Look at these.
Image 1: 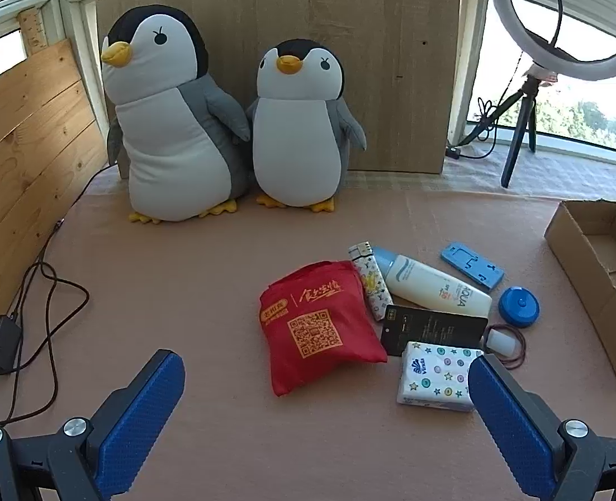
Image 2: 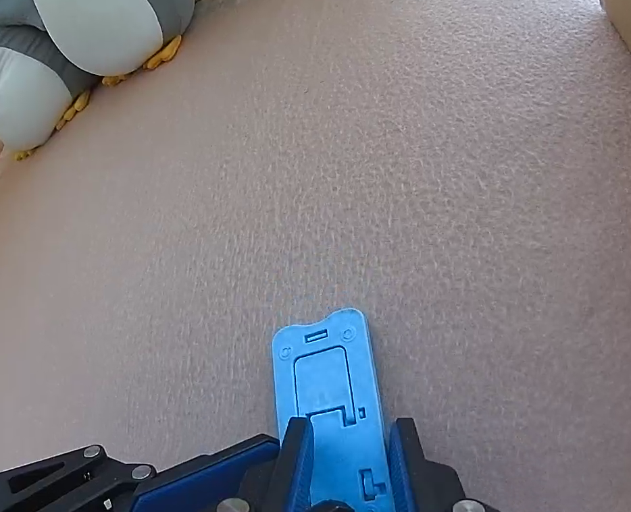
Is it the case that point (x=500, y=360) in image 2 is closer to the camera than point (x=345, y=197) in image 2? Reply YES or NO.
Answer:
YES
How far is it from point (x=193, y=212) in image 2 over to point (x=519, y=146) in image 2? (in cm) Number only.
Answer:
16
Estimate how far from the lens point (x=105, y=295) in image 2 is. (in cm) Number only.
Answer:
22
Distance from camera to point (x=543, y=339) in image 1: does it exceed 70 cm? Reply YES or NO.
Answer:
NO
